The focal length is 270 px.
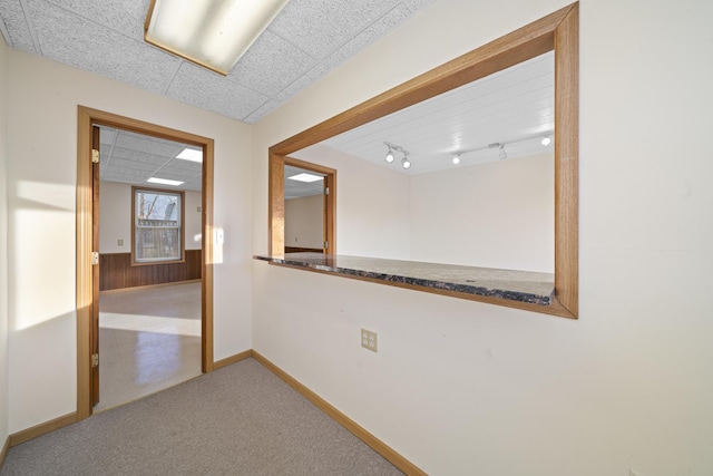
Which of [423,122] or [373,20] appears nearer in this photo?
[373,20]

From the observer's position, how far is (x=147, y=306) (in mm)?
4785

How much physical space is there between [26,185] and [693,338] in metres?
3.19

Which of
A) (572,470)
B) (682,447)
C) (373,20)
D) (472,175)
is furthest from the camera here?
(472,175)

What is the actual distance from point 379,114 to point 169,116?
1847mm

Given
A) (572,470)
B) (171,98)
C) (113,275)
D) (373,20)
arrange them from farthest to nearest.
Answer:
(113,275) → (171,98) → (373,20) → (572,470)

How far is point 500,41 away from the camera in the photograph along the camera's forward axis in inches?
41.6

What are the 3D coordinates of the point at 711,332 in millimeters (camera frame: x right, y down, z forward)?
(952, 254, 715)

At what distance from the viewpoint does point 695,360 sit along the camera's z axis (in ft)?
2.40

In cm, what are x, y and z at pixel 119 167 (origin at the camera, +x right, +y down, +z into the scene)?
(-390, -116, 439)

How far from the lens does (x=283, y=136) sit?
2299 millimetres

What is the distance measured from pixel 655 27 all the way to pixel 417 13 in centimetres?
95

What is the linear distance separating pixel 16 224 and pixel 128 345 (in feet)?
6.82

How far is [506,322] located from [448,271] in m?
0.36

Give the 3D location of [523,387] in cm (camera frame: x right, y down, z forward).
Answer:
(65, 58, 104)

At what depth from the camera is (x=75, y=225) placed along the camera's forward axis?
1.83 meters

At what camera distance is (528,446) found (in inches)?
41.0

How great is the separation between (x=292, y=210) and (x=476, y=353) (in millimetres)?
7521

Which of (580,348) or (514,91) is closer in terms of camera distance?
(580,348)

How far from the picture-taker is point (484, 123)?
2.54m

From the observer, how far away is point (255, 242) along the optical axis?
2703 mm

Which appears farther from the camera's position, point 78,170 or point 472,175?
point 472,175

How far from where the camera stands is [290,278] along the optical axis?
2281 mm
